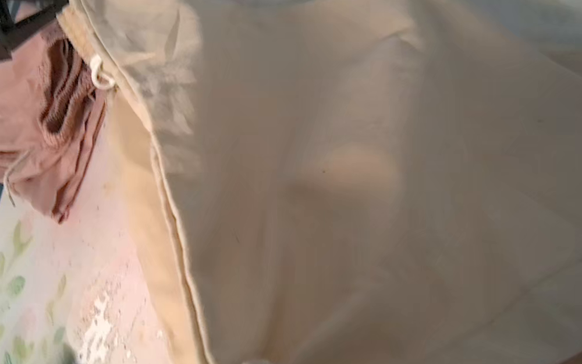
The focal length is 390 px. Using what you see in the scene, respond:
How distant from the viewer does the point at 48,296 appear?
0.479m

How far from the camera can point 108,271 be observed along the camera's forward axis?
17.00 inches

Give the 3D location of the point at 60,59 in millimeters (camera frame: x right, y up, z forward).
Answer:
(-310, 154, 490)

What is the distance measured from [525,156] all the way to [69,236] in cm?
48.8

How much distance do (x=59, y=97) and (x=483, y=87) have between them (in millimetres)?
475

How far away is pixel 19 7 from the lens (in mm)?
381

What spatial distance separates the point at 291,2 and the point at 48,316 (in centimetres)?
45.4

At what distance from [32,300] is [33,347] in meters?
0.055

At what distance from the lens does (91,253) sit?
45.3cm

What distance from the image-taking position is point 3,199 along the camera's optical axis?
585 millimetres

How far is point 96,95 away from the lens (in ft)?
1.592

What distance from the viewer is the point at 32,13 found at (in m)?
0.377

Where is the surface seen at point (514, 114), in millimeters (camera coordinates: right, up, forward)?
(134, 40, 256)

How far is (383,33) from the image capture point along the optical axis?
0.301m

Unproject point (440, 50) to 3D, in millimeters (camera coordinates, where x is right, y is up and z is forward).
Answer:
(100, 85, 278)

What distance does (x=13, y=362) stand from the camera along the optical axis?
0.491m

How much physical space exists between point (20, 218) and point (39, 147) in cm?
12.9
